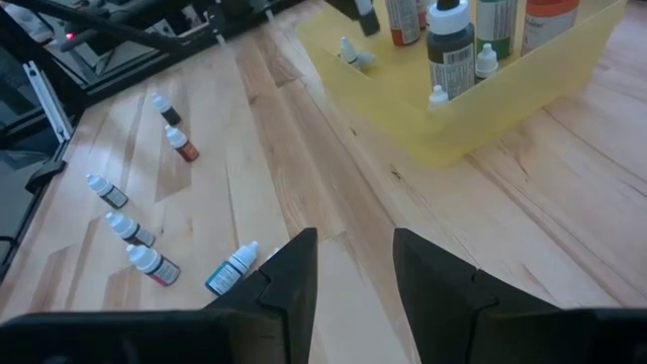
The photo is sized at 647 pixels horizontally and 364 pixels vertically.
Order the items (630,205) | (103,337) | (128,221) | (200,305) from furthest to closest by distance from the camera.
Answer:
(128,221), (200,305), (630,205), (103,337)

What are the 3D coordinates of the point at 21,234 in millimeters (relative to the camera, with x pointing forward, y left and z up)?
(410, 383, -63)

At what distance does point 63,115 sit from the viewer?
58.7 cm

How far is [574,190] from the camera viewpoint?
21.6 centimetres

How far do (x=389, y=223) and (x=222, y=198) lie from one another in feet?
0.56

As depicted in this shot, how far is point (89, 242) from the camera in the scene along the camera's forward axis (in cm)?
35.2

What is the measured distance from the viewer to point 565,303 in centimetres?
17.6

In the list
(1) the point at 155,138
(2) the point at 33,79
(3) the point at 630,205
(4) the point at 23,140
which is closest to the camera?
(3) the point at 630,205

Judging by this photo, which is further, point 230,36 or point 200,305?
point 230,36

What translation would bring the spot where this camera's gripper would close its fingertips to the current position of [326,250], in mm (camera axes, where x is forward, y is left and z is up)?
(139, 10, -32)

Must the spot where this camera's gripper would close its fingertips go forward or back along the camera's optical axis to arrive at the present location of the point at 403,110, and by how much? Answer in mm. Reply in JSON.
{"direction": "forward", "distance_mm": 120}

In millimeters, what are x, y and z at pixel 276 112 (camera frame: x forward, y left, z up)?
(403, 60, 87)

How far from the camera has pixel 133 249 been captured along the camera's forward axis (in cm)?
25.6

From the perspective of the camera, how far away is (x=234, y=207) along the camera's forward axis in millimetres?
313

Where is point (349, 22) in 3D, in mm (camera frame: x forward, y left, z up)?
(405, -30, 199)

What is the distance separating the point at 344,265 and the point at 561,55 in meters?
0.22

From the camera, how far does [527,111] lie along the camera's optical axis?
26.3 centimetres

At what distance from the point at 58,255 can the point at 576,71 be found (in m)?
0.53

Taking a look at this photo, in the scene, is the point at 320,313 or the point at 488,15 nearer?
the point at 320,313

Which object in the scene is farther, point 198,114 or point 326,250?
point 198,114

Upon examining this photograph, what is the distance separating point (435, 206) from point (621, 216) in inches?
4.24

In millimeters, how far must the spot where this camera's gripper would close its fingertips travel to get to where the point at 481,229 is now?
146

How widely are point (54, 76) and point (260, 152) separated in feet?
1.71

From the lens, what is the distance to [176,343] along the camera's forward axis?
36 mm

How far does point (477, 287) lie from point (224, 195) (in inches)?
11.61

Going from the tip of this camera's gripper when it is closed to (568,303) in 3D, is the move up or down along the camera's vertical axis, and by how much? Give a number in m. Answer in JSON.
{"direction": "down", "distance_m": 0.046}

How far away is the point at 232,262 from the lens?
0.815 ft
